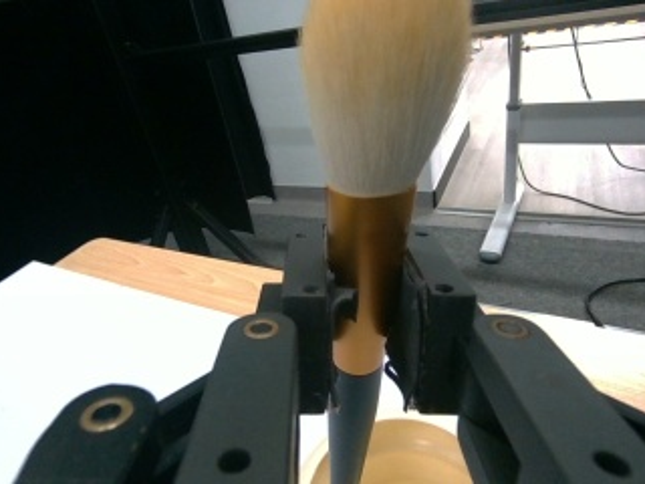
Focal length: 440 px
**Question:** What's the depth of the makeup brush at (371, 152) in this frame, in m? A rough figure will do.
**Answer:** ~0.07 meters

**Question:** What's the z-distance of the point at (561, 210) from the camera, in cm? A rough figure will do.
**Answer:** ~155 centimeters

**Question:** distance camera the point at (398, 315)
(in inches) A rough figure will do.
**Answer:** ~4 inches

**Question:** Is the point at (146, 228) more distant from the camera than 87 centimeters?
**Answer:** yes

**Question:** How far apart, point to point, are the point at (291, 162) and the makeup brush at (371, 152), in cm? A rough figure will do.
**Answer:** ~186 centimeters

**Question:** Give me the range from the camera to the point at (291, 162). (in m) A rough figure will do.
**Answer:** ~1.90 meters

